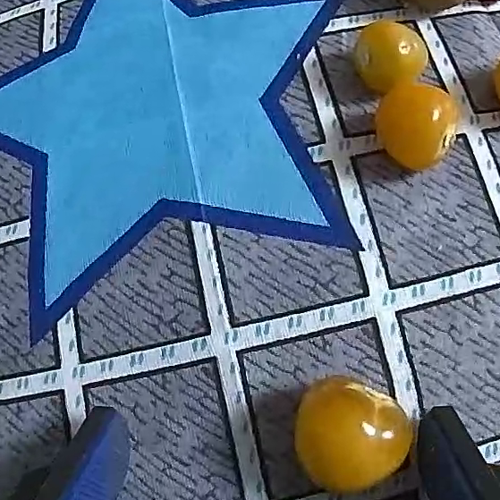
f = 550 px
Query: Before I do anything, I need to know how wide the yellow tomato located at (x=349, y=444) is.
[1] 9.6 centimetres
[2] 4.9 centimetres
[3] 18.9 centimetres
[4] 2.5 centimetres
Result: [4] 2.5 centimetres
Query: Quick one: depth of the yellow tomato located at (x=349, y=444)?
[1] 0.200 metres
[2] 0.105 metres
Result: [2] 0.105 metres
